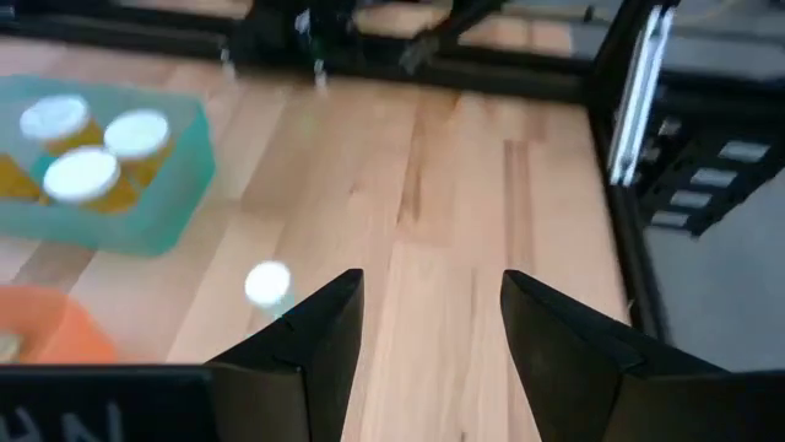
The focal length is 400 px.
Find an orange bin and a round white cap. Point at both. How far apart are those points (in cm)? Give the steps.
Orange bin: at (64, 339), depth ≈ 22.9 cm
Round white cap: at (268, 280), depth ≈ 24.3 cm
Offset across the image ≈ 11.9 cm
Depth offset = 24.3 − 22.9 = 1.4 cm
Distance = √(offset across the image² + depth offset²) = √(11.9² + 1.4²) = 12.0 cm
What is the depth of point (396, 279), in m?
0.317
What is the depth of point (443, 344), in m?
0.288
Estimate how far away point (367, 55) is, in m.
0.458
